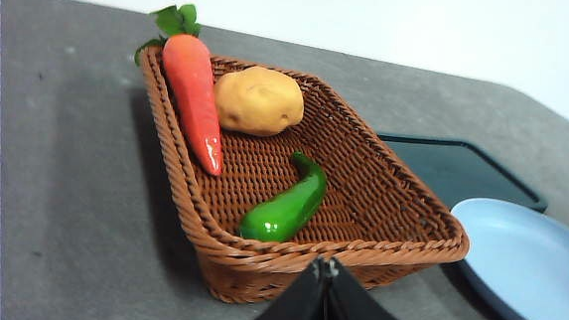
> After a horizontal flip of the picture, would the orange-red carrot sit further to the right or left than the glossy green pepper @ (287, 209)?
right
> If this picture were projected onto a translucent screen, which side would the orange-red carrot be on for someone watching from behind it: left or right?
right
> Which side of the gripper, right or left, faces toward the tan potato in the camera image?
left
